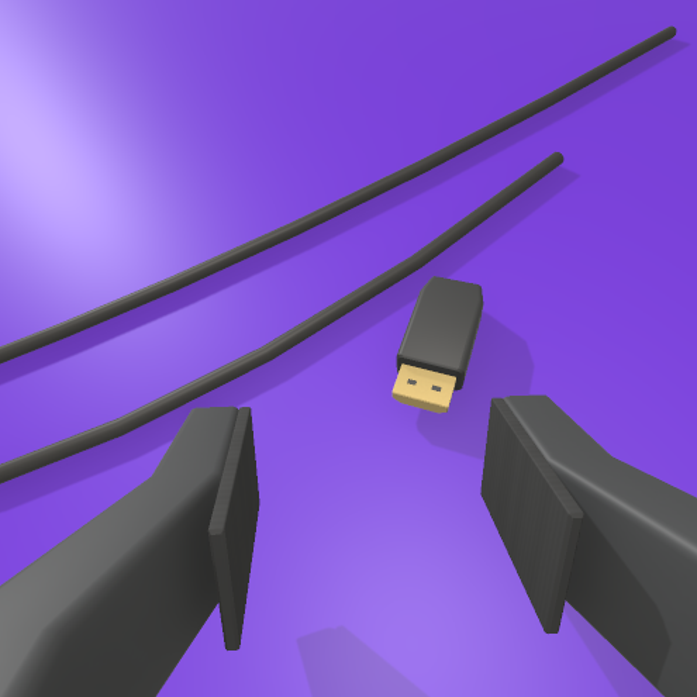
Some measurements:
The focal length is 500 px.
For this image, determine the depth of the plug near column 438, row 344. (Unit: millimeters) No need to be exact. 128
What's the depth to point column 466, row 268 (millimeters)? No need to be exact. 155
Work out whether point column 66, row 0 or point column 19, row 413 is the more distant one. point column 66, row 0
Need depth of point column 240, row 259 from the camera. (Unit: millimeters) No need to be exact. 164
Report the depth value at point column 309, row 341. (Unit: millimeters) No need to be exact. 146
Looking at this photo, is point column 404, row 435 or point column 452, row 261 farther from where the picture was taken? point column 452, row 261
